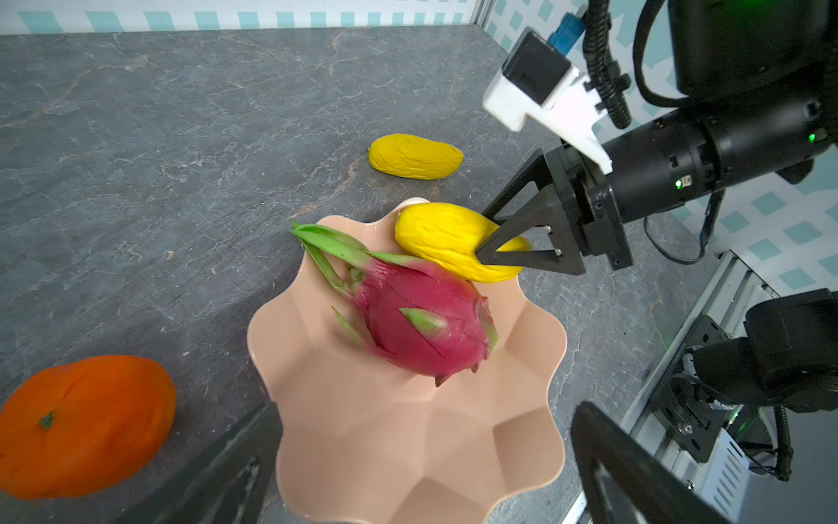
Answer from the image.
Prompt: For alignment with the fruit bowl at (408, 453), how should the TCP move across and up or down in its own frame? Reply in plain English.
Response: The gripper should go 0.9 centimetres left and 14.4 centimetres down.

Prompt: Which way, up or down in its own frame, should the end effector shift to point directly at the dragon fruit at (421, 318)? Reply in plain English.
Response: The gripper should go down.

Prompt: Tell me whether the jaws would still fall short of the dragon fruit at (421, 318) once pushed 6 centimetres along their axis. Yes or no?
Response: Yes.

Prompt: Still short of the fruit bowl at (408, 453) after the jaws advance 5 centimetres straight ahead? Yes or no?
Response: Yes.

